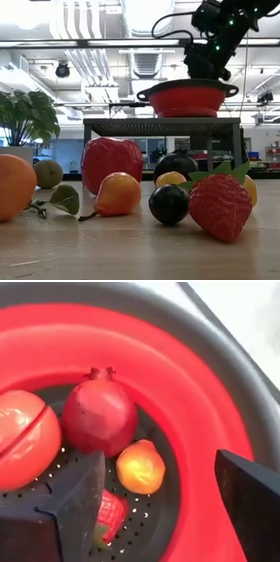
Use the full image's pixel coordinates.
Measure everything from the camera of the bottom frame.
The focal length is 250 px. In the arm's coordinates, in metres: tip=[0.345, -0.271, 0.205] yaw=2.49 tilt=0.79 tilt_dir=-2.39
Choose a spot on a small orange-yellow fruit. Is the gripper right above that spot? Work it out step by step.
Small orange-yellow fruit: pixel (141, 467)
Spot straight below the gripper: (146, 482)
Offset right in the picture ≈ -0.005 m
Offset up in the picture ≈ 0.008 m
Picture right, in the arm's axes = (cos(yaw), sin(yaw)) = (cos(2.49), sin(2.49)) = (-0.795, 0.606)
Picture up, in the arm's axes = (-sin(yaw), cos(yaw)) = (-0.606, -0.795)
Move = offset right × picture right + offset up × picture up = -0.005 × (-0.795, 0.606) + 0.008 × (-0.606, -0.795) = (-0.001, -0.009) m
Target = tip + move = (0.345, -0.271) + (-0.001, -0.009) = (0.344, -0.280) m
Length of the move = √((-0.001)² + (-0.009)²) = 0.009 m
Lined up (within 0.02 m)? 0.009 < 0.02, so yes
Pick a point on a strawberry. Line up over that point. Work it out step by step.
Strawberry: pixel (108, 513)
Spot straight below the gripper: (146, 482)
Offset right in the picture ≈ -0.022 m
Offset up in the picture ≈ -0.018 m
Picture right, in the arm's axes = (cos(yaw), sin(yaw)) = (cos(2.49), sin(2.49)) = (-0.795, 0.606)
Picture up, in the arm's axes = (-sin(yaw), cos(yaw)) = (-0.606, -0.795)
Move = offset right × picture right + offset up × picture up = -0.022 × (-0.795, 0.606) + (-0.018) × (-0.606, -0.795) = (0.028, 0.001) m
Target = tip + move = (0.345, -0.271) + (0.028, 0.001) = (0.373, -0.270) m
Length of the move = √(0.028² + 0.001²) = 0.028 m
Lined up already (within 0.02 m)? 0.028 ≥ 0.02, so no
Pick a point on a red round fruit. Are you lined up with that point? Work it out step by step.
Red round fruit: pixel (3, 440)
Spot straight below the gripper: (146, 482)
Offset right in the picture ≈ -0.076 m
Offset up in the picture ≈ 0.014 m
Picture right, in the arm's axes = (cos(yaw), sin(yaw)) = (cos(2.49), sin(2.49)) = (-0.795, 0.606)
Picture up, in the arm's axes = (-sin(yaw), cos(yaw)) = (-0.606, -0.795)
Move = offset right × picture right + offset up × picture up = -0.076 × (-0.795, 0.606) + 0.014 × (-0.606, -0.795) = (0.052, -0.057) m
Target = tip + move = (0.345, -0.271) + (0.052, -0.057) = (0.397, -0.328) m
Length of the move = √(0.052² + (-0.057)²) = 0.077 m
Lined up (within 0.02 m)? 0.077 ≥ 0.02, so no
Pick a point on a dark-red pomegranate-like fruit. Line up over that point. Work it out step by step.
Dark-red pomegranate-like fruit: pixel (98, 416)
Spot straight below the gripper: (146, 482)
Offset right in the picture ≈ -0.031 m
Offset up in the picture ≈ 0.033 m
Picture right, in the arm's axes = (cos(yaw), sin(yaw)) = (cos(2.49), sin(2.49)) = (-0.795, 0.606)
Picture up, in the arm's axes = (-sin(yaw), cos(yaw)) = (-0.606, -0.795)
Move = offset right × picture right + offset up × picture up = -0.031 × (-0.795, 0.606) + 0.033 × (-0.606, -0.795) = (0.005, -0.045) m
Target = tip + move = (0.345, -0.271) + (0.005, -0.045) = (0.350, -0.316) m
Length of the move = √(0.005² + (-0.045)²) = 0.045 m
Lined up already (within 0.02 m)? 0.045 ≥ 0.02, so no
